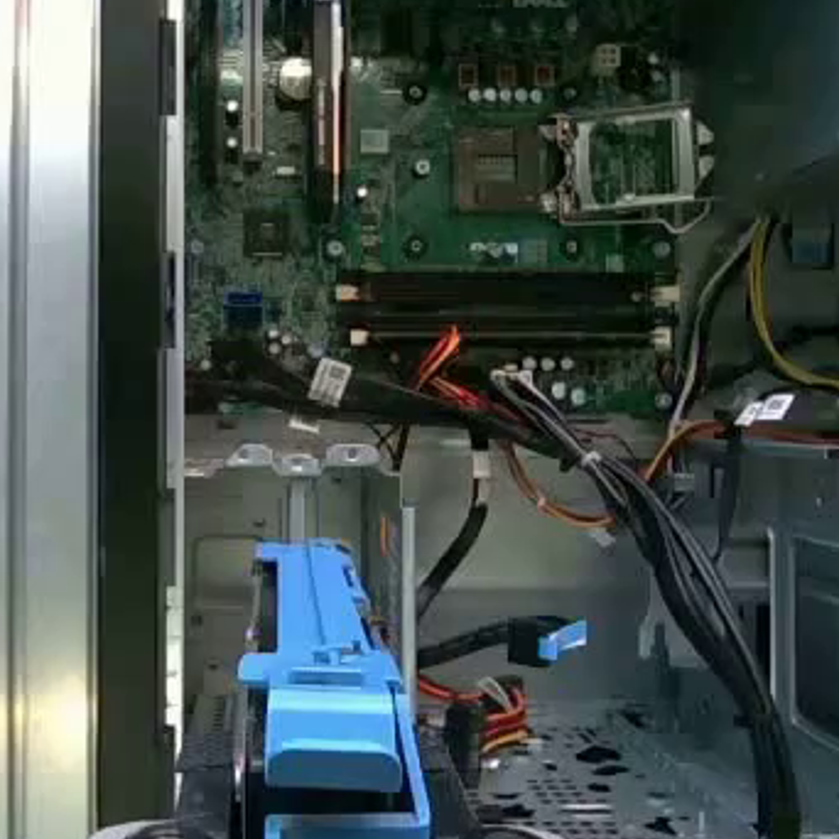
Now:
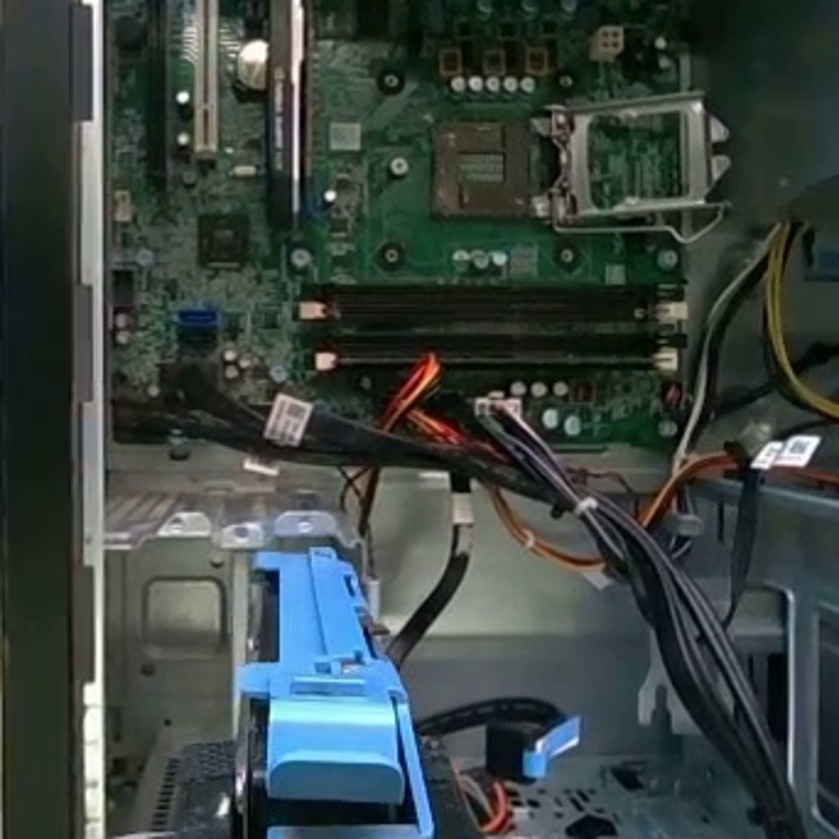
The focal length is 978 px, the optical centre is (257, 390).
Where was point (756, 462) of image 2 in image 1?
[740, 420]
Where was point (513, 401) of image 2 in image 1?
[526, 372]
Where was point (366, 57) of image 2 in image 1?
[393, 72]
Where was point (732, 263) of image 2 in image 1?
[719, 253]
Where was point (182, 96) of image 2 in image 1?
[231, 106]
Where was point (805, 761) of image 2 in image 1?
[785, 674]
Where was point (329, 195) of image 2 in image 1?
[361, 192]
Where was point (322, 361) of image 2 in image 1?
[356, 337]
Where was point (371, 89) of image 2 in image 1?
[397, 99]
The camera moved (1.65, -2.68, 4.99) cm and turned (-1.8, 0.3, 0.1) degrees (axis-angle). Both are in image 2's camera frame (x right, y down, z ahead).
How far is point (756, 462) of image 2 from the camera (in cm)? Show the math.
In image 1: (740, 420)
Lens distortion: small
With the camera's turn undone = (740, 420) rotated by (1.8, -0.3, -0.1) degrees = (733, 388)
Parallax in y = 388 - 462 = -74 px
Pixels from centre = 388 - 390 = -2 px
Depth = (focal length * move down - pixels from centre * move ahead) / parallax = (978 * (-2.68) - (-2) * 4.99) / (-74) = (-2621.04 - (-9.98)) / (-74) = -2611.06 / (-74) = 35.3 cm
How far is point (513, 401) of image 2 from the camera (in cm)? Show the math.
In image 1: (526, 372)
Lens distortion: small
With the camera's turn undone = (526, 372) rotated by (1.8, -0.3, -0.1) degrees = (521, 341)
Parallax in y = 341 - 401 = -60 px
Pixels from centre = 341 - 390 = -49 px
Depth = (focal length * move down - pixels from centre * move ahead) / parallax = (978 * (-2.68) - (-49) * 4.99) / (-60) = (-2621.04 - (-244.51)) / (-60) = -2376.53 / (-60) = 39.6 cm
